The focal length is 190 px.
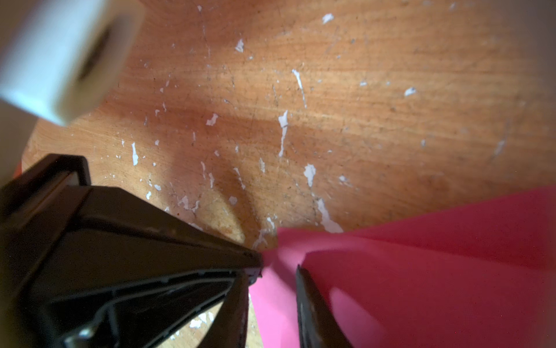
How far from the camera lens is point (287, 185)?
0.100m

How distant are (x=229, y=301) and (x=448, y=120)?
0.100m

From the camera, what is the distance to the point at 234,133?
4.61 inches

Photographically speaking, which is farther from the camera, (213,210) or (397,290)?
(213,210)

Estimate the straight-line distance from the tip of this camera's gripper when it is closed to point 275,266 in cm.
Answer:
1.0

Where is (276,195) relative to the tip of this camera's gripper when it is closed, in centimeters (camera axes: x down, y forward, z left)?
(-3.9, 0.9, -0.2)

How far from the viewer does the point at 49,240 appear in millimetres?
66

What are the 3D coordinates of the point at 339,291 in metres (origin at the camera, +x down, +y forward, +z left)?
(0.050, 0.086, -0.030)

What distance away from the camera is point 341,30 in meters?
0.085

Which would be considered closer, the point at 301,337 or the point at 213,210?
the point at 301,337

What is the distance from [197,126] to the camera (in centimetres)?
13.4

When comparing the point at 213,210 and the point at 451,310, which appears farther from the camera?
the point at 213,210

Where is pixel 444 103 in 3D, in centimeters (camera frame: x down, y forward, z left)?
(-2.2, 6.8, -6.1)

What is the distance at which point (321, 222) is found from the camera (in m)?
0.092

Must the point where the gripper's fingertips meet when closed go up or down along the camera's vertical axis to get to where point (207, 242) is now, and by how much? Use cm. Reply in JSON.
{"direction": "up", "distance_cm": 1.9}

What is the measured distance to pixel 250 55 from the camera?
0.360ft

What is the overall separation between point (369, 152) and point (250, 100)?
67 millimetres

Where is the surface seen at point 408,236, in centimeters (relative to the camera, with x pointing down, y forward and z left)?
(2.3, 7.4, -5.2)

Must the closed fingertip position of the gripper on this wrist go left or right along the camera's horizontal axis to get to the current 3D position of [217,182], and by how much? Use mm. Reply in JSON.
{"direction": "left", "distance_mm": 36}

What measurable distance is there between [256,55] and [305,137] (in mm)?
52

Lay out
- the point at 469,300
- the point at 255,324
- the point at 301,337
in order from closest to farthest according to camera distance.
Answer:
the point at 469,300 < the point at 301,337 < the point at 255,324

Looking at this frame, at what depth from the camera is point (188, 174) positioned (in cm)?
14.1

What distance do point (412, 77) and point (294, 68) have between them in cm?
5.0

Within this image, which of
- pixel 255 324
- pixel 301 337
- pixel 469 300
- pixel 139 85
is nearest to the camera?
pixel 469 300

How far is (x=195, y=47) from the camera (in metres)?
0.133

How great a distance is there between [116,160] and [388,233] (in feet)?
0.789

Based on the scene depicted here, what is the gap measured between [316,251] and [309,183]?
0.030 meters
